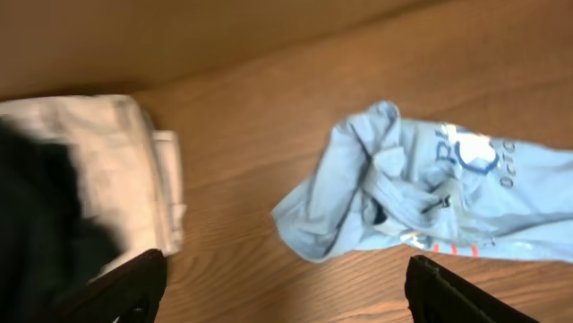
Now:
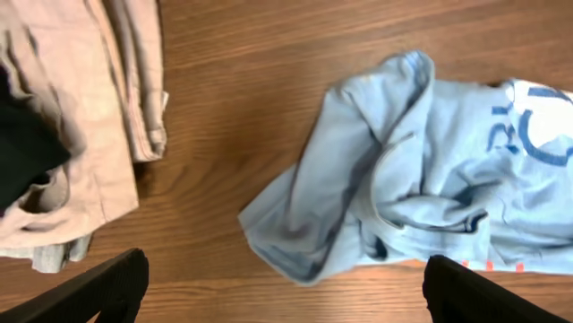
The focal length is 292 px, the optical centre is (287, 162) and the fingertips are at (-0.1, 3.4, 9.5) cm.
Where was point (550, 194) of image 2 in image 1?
[480, 193]
